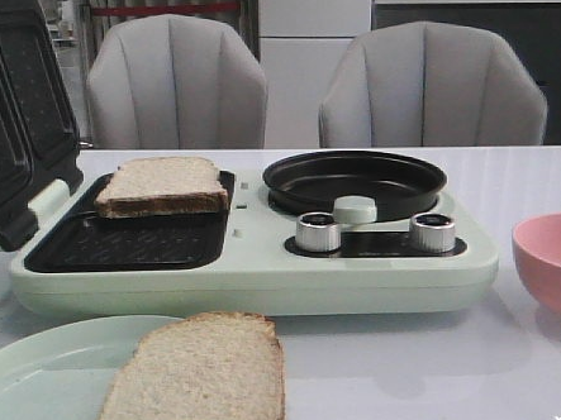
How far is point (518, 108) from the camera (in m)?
1.31
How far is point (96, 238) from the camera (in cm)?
50.4
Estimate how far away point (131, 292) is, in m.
0.42
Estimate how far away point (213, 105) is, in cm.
179.4
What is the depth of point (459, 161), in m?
0.91
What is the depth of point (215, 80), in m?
1.78
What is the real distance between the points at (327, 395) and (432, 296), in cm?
10.3
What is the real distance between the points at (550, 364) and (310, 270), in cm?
17.6
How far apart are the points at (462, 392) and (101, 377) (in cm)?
23.2
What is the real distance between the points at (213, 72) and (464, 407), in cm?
158.3
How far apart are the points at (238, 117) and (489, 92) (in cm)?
71.3
